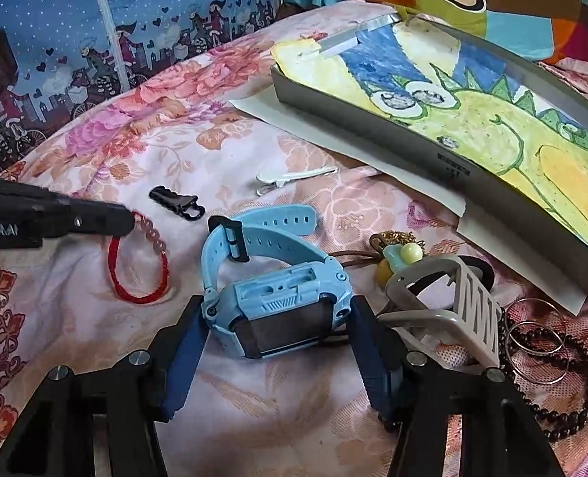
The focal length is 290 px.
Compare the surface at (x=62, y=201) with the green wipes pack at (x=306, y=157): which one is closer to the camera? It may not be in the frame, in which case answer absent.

absent

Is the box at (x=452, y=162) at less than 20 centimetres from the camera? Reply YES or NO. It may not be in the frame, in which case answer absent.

YES

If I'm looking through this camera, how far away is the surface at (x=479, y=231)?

15.2 centimetres

